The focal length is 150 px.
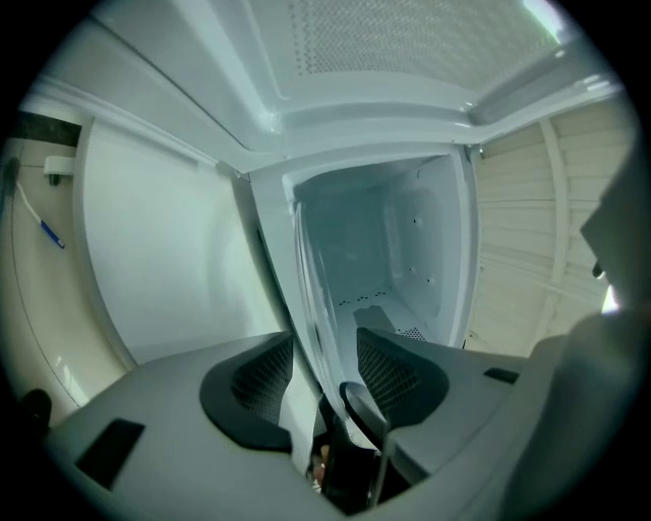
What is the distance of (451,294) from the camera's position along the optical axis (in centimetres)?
17.5

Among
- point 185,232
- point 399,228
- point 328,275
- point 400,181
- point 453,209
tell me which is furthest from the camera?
point 328,275

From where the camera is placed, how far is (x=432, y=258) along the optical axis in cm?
20.7

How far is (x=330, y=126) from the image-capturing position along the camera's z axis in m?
0.076

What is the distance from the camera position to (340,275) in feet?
1.247

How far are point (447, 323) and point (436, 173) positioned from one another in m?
0.210

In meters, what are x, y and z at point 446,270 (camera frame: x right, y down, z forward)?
(0.162, 0.015, 0.180)

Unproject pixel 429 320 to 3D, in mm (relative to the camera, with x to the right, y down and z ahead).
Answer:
(185, 111, 238)

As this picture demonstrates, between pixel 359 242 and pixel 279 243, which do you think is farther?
pixel 359 242

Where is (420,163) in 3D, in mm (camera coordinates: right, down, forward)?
(119, -123, 160)

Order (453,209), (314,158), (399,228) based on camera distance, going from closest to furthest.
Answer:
(314,158) < (453,209) < (399,228)

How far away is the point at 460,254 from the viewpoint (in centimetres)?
14.7

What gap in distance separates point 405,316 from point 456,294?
15.7 centimetres

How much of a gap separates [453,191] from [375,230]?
22.1 cm

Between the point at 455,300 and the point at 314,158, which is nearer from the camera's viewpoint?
the point at 314,158

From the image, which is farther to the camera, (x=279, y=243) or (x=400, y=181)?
(x=400, y=181)

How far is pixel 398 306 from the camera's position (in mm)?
326

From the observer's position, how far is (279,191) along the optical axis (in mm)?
115

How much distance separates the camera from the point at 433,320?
0.740 ft

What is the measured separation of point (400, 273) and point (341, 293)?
15.4 centimetres

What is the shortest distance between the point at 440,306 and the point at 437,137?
8.81 inches

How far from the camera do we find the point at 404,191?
9.22 inches

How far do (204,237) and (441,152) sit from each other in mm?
226
